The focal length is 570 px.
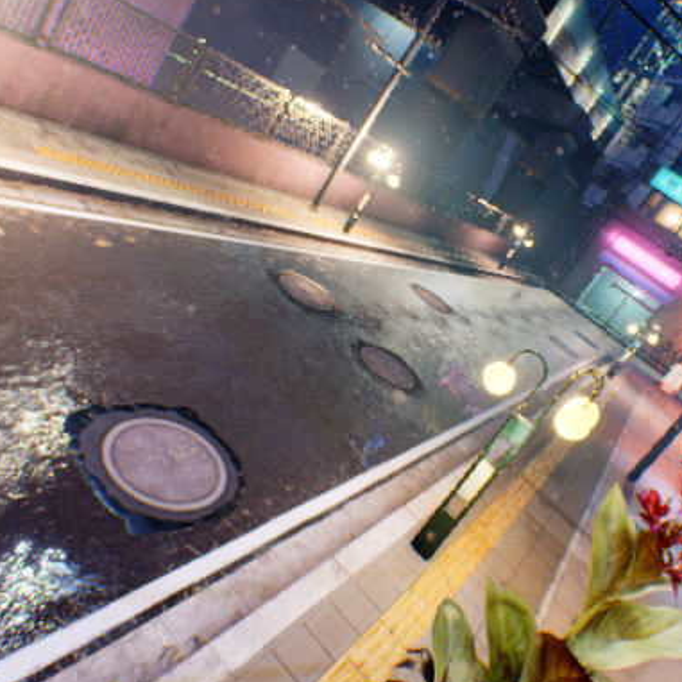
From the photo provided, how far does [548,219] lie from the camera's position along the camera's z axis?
6648 centimetres

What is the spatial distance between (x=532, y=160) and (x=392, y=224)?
16382 mm

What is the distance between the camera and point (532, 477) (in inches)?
334

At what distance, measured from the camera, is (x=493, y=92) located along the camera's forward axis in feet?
70.6

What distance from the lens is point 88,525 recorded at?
14.1 feet

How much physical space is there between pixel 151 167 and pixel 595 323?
2904 cm

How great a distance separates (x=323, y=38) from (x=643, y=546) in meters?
29.1

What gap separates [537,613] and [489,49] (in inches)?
759

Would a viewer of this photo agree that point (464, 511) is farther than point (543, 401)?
No

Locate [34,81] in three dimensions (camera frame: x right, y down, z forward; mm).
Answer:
(-4480, -3906, 9050)

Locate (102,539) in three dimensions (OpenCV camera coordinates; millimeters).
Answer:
(-1573, 1335, 4272)

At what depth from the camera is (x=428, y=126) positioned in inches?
808

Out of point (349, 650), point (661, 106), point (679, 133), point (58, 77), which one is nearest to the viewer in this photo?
point (349, 650)

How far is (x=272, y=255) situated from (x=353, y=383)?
3796 mm

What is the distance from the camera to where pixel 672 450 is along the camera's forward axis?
15.4m

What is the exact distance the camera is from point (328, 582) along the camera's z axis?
4.67 m

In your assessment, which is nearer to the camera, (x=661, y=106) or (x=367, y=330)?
(x=367, y=330)

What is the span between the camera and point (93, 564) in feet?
13.4

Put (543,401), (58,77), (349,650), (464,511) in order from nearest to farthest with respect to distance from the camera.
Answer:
(349,650) < (464,511) < (58,77) < (543,401)

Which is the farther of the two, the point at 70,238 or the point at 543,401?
the point at 543,401

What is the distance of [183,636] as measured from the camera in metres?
3.97

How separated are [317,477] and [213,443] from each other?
1.12 meters

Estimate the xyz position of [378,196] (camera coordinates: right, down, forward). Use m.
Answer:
(1.27, -4.59, 17.77)
